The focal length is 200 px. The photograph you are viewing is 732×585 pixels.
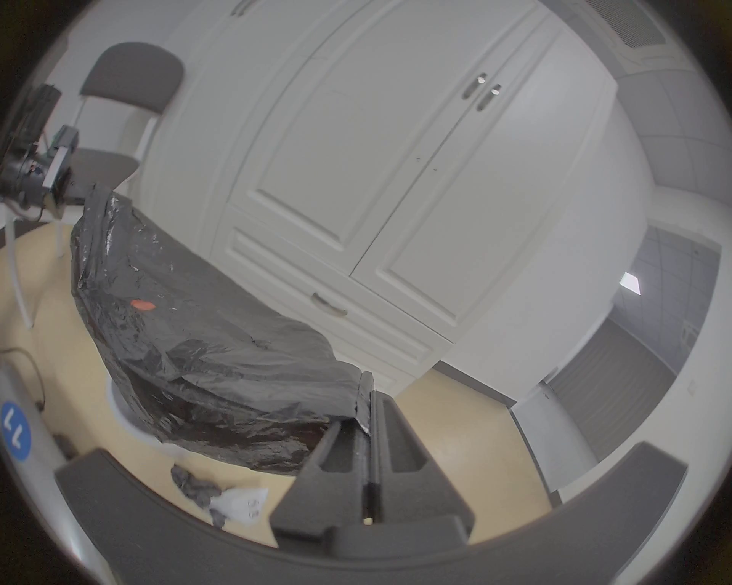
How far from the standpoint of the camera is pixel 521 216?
42.6cm

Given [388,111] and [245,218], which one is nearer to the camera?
[388,111]

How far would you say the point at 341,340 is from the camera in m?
0.599

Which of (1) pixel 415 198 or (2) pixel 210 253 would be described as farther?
(2) pixel 210 253

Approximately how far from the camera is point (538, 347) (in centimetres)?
123.5

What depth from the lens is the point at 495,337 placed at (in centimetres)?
120.4

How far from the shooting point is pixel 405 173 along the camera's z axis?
0.411m

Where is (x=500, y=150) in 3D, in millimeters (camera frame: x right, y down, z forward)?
(333, -356, 365)

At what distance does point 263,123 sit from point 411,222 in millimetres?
452

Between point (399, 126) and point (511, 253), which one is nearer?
point (399, 126)

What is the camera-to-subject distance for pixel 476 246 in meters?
0.469

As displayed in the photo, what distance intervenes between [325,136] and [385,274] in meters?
0.372

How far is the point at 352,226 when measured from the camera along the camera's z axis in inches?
18.37

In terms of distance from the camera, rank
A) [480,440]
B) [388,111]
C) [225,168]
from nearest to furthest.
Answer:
1. [388,111]
2. [225,168]
3. [480,440]

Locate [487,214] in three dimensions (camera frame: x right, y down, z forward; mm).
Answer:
(307, -200, 435)

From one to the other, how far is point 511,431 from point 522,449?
0.618 ft

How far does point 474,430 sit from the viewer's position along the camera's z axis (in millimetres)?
1000

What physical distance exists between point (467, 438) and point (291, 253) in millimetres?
1294

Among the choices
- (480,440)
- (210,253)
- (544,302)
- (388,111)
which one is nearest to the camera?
(388,111)

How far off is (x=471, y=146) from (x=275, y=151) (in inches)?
18.78

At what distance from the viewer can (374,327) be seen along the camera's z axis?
574 millimetres

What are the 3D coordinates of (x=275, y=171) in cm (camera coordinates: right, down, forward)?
(-22.3, -30.1, 41.3)

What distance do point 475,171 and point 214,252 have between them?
75.1 cm
